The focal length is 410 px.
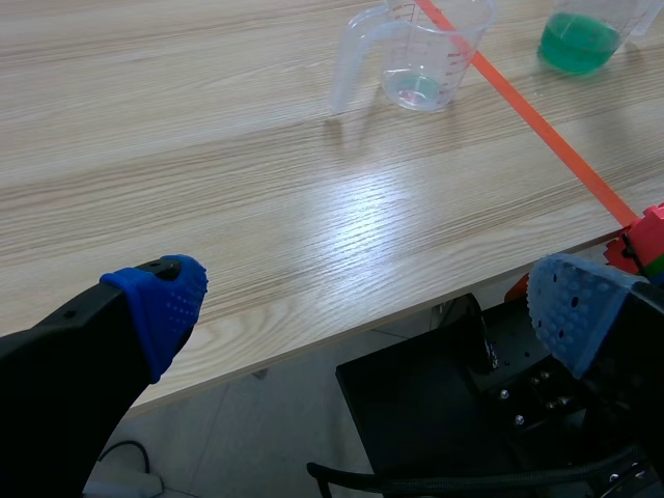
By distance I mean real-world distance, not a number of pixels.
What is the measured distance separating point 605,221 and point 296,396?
2.412 feet

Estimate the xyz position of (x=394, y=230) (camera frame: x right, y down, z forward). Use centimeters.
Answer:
(4.5, -2.0, 31.3)

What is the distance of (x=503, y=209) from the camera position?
0.332 m

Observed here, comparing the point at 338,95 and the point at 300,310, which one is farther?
the point at 338,95

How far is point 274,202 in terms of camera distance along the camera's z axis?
320mm

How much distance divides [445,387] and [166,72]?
0.454 m

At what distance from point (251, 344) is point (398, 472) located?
284 mm

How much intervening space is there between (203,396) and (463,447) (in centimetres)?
62.9

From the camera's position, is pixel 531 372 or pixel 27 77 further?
pixel 531 372

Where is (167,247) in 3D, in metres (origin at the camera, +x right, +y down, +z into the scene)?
(-0.121, -0.007, 0.293)

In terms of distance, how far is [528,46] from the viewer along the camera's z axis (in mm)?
460

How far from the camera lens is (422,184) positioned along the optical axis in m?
0.340

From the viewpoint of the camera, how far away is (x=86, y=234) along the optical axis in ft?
0.963

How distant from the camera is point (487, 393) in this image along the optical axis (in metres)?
0.469

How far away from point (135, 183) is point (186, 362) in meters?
0.158

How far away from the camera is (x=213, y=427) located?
2.831ft

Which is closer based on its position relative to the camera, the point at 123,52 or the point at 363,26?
the point at 363,26

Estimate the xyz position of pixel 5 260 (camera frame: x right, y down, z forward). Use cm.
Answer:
(-22.8, 0.2, 27.9)

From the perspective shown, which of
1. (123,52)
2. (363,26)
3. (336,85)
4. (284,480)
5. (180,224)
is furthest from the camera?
(284,480)

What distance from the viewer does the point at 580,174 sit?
35.8 cm

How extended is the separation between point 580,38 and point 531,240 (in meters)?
0.246

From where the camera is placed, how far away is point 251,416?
2.883ft

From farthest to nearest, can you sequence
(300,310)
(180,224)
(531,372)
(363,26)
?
(531,372), (363,26), (180,224), (300,310)
